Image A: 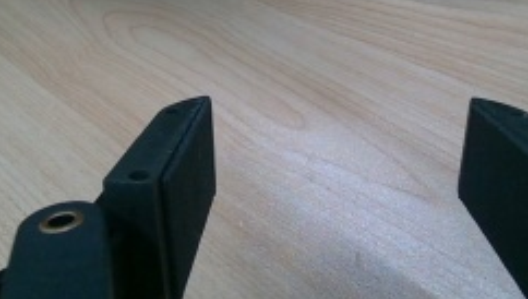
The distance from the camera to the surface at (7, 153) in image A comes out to 17.9 centimeters.
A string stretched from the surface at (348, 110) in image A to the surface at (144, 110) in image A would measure 7.6 centimeters.
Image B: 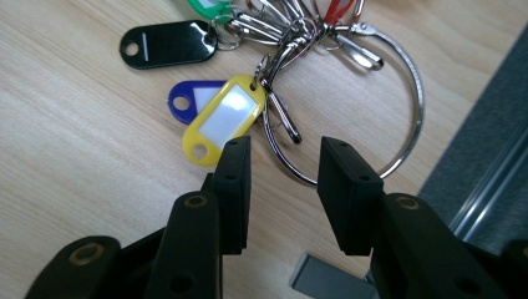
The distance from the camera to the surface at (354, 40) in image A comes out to 18.7 centimeters.
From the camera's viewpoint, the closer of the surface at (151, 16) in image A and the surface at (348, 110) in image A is the surface at (348, 110) in image A.
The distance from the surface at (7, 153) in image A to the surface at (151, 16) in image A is 8.6 centimeters.
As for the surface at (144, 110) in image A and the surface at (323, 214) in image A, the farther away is the surface at (144, 110) in image A.
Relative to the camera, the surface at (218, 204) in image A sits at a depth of 14.9 centimeters.
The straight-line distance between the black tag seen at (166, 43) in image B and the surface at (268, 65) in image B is 5.1 centimeters.
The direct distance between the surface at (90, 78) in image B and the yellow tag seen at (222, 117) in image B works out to 6.8 centimeters.
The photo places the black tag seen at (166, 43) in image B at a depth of 13.2 centimeters.
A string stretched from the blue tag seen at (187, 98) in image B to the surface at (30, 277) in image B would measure 12.0 centimeters.
